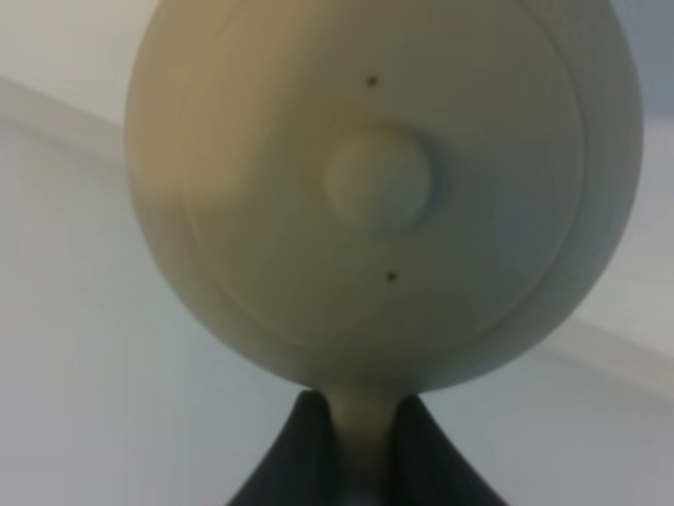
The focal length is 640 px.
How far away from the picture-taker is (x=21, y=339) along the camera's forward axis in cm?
30.4

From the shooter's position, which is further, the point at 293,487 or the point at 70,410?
the point at 70,410

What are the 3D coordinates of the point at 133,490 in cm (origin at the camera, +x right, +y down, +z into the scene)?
(-10.0, 11.1, 30.6)

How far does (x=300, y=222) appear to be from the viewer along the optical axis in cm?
10.9

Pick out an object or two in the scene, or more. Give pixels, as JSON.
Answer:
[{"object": "brown teapot", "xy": [380, 185]}]

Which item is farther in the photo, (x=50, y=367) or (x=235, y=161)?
(x=50, y=367)

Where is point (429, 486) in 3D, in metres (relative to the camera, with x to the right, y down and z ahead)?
(0.012, 0.031, 0.087)

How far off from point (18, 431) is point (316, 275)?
253 millimetres

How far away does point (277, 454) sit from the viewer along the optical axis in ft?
0.318

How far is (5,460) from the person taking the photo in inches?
11.81

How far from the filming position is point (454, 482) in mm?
87

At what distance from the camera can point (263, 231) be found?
11.0 centimetres

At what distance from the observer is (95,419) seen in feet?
1.011

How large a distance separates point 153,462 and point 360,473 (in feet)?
0.766

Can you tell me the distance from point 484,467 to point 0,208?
0.851ft

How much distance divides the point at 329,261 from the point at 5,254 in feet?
0.799

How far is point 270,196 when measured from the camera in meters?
0.108
